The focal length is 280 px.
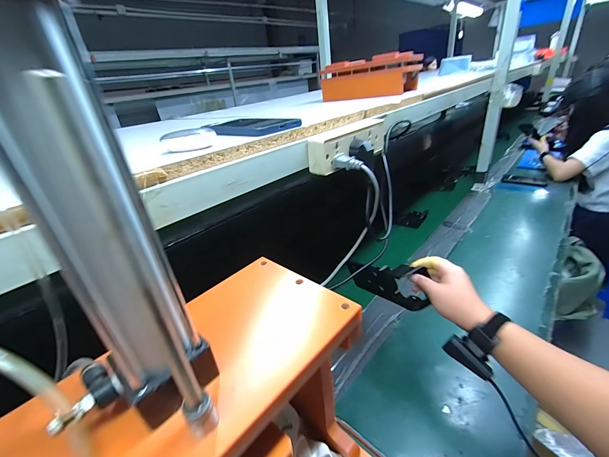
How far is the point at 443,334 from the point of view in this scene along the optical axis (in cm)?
58.0

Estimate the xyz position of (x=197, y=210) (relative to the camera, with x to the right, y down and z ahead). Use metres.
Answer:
(-0.115, -0.019, 0.306)

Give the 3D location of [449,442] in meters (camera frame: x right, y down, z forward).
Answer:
(0.228, 0.337, 0.448)

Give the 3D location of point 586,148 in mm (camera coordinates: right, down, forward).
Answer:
(1255, -357, 1268)

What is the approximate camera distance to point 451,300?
44.3 cm

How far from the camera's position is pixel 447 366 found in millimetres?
549

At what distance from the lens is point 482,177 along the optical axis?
1319 millimetres

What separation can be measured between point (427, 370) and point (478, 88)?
3.639ft

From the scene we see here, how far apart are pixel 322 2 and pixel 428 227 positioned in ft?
4.180

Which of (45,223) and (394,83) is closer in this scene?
(45,223)

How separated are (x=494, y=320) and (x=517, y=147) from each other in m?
1.863

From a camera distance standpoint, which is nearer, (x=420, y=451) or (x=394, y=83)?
(x=420, y=451)

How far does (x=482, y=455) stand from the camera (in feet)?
1.424

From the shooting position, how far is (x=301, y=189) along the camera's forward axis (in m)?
1.508

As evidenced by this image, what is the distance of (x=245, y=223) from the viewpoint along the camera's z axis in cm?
139.0

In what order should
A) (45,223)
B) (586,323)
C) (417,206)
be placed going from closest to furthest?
(45,223) < (417,206) < (586,323)

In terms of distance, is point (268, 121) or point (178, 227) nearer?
point (268, 121)

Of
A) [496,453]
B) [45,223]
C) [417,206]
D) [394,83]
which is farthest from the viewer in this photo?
[417,206]

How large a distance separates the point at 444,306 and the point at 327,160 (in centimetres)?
29.2

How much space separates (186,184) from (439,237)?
0.900 meters

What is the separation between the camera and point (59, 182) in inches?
4.33

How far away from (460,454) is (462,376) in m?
0.137

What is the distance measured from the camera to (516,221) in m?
1.087
